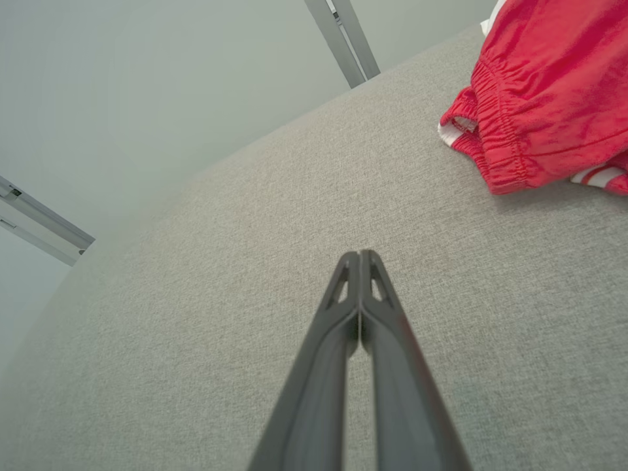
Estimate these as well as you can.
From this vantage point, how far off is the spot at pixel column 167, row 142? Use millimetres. 849 millimetres
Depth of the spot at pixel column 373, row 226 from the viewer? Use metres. 0.230 metres
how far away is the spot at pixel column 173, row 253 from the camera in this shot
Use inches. 14.9 inches
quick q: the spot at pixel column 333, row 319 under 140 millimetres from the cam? Yes
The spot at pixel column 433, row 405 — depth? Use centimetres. 5.5 centimetres
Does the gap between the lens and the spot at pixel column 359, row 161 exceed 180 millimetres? Yes
